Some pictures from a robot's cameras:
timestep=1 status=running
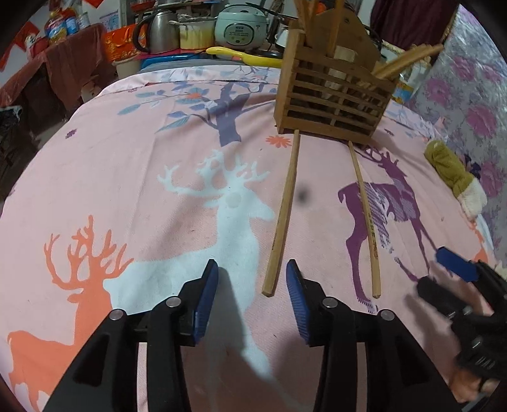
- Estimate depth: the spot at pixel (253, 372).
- 8.7 centimeters
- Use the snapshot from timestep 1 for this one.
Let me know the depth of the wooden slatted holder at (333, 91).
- 19.8 centimeters
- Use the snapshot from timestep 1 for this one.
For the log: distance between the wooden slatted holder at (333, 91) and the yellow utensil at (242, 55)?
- 46.7 centimeters
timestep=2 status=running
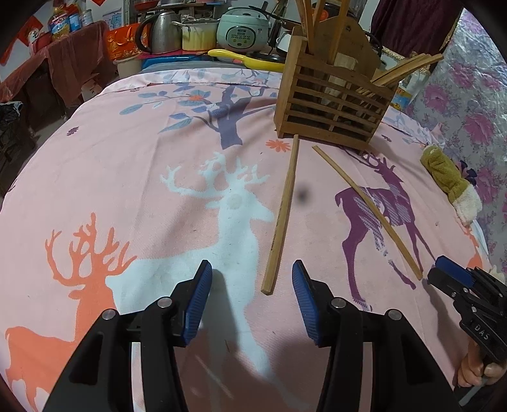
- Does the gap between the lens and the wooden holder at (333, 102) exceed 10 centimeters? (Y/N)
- Y
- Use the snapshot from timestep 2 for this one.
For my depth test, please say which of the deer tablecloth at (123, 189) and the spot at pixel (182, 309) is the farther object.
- the deer tablecloth at (123, 189)
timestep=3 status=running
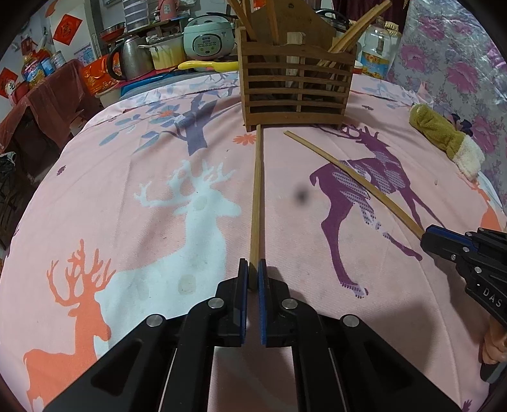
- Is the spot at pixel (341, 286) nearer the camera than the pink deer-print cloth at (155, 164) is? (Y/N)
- Y
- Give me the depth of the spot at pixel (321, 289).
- 11.9 centimeters
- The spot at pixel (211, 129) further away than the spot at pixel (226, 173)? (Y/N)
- Y
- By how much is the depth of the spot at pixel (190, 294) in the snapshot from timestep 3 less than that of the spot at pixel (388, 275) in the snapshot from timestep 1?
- 2.2 centimeters
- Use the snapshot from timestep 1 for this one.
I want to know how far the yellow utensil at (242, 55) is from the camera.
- 49.3 centimeters
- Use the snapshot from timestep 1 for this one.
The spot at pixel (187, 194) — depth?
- 15.9 centimeters
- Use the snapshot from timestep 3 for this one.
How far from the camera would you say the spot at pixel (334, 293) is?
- 11.6 centimeters
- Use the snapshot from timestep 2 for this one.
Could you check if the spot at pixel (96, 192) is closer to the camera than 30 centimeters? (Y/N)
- Y
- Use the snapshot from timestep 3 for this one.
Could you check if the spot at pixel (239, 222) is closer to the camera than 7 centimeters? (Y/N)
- N
